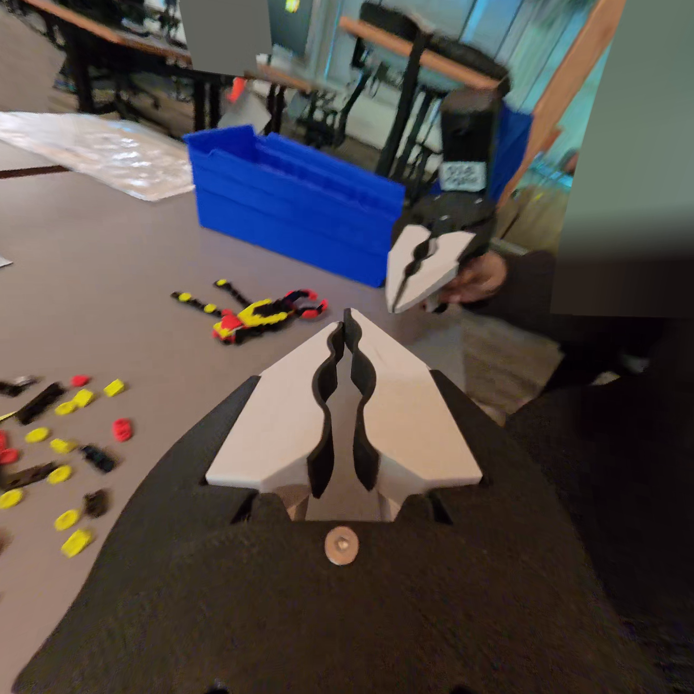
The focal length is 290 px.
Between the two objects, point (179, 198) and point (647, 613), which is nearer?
point (647, 613)

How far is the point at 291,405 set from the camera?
0.273 ft

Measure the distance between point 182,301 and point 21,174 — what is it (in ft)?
0.98

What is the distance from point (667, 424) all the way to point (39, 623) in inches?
13.83

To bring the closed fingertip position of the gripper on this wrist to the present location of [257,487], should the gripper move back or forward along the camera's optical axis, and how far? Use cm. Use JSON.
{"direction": "back", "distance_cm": 8.9}

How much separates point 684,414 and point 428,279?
0.593ft

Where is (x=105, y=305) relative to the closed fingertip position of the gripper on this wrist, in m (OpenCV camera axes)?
(-0.211, -0.022, 0.101)

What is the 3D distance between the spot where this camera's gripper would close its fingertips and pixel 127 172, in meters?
0.50

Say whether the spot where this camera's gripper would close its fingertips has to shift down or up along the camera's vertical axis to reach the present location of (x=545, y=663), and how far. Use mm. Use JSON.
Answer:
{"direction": "down", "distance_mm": 56}

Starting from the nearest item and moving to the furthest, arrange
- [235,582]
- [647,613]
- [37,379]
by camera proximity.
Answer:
1. [235,582]
2. [647,613]
3. [37,379]

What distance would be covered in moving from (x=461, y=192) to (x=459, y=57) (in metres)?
1.41

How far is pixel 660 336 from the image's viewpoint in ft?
1.05

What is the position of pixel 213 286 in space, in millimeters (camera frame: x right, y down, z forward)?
(-146, -66, 318)

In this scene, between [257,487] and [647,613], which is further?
[647,613]

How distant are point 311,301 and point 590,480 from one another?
11.88 inches

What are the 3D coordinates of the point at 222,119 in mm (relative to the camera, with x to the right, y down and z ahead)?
(-1135, -2077, 2654)

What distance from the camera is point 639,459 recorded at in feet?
0.61

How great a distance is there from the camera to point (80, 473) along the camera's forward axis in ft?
0.54

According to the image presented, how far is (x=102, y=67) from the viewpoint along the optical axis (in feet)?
6.00

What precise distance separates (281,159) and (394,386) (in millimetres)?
547

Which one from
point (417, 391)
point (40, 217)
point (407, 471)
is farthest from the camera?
point (40, 217)

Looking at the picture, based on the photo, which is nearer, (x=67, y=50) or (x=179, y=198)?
(x=179, y=198)

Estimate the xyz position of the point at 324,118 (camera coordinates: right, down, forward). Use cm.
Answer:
(-22.4, -231.2, 294.0)

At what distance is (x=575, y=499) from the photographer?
0.20m

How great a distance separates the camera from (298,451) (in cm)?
7.0

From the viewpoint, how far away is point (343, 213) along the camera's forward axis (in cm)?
35.7

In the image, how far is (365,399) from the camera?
106 mm
